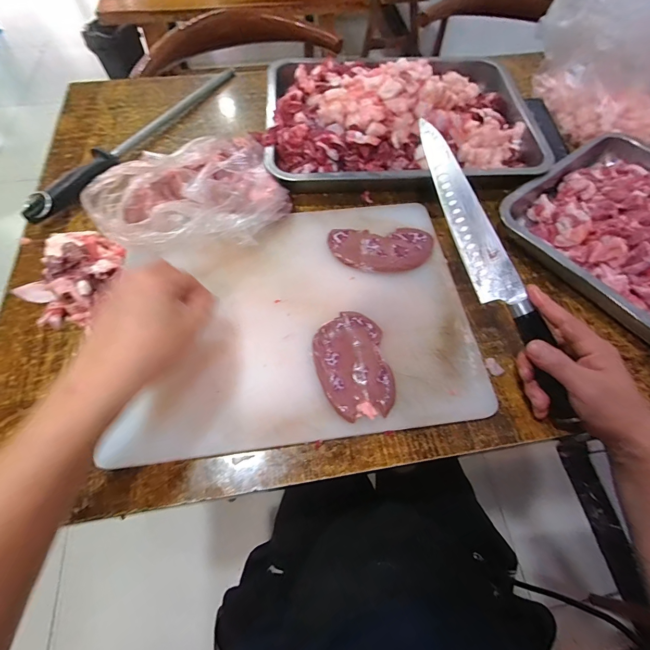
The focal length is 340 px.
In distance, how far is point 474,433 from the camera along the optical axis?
13.53 inches

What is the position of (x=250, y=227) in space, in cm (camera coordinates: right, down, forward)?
(-8.8, -11.5, 40.5)

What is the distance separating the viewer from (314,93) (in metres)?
0.502

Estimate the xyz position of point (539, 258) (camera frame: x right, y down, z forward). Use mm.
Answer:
(274, -86, 438)

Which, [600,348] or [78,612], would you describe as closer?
[600,348]

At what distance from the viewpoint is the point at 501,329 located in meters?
0.394

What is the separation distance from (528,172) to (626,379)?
0.289 meters

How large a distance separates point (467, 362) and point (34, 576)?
388mm

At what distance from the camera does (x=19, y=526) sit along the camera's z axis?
0.201 meters

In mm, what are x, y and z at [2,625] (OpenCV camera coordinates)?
(-191, 178, 203)

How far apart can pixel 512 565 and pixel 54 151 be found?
0.948m

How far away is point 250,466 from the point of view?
323 mm

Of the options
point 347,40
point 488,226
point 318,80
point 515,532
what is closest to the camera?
point 488,226

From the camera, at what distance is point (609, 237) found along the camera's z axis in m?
0.394

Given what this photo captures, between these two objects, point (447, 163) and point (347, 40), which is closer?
point (447, 163)

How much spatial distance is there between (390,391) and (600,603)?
106.0 centimetres

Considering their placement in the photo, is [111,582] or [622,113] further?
[111,582]

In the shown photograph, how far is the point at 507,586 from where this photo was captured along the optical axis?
1.574 feet

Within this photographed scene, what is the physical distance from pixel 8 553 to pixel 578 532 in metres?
1.234

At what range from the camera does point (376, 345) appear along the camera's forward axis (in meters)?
0.363

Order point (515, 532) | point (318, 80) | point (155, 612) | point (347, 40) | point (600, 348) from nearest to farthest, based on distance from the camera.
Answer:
point (600, 348) → point (318, 80) → point (155, 612) → point (515, 532) → point (347, 40)

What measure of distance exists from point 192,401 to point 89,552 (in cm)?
94.4

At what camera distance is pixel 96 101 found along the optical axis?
57.6 cm
